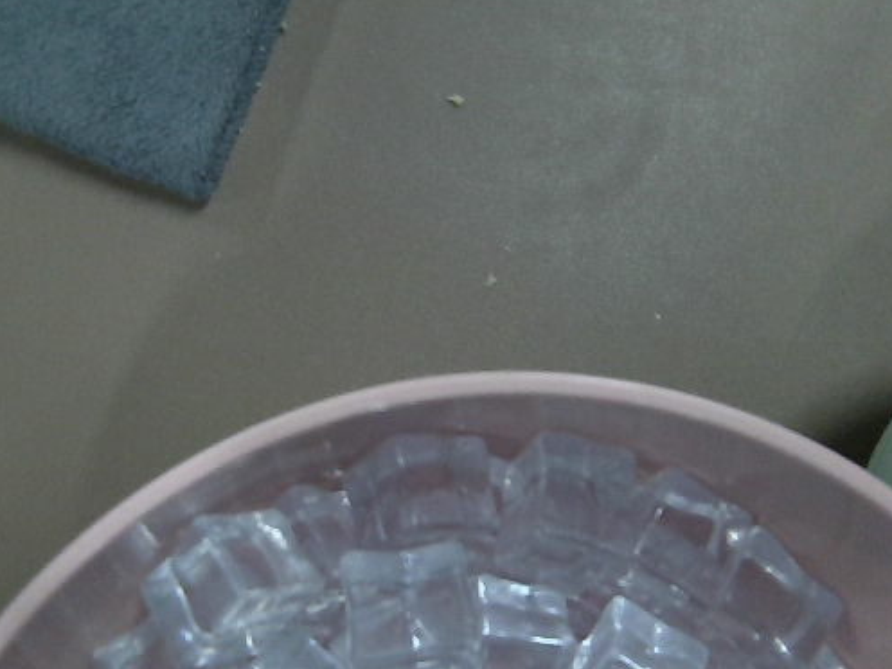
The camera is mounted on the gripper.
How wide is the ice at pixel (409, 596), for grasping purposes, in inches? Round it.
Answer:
1 inch.
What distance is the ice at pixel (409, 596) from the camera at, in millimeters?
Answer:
163 millimeters.
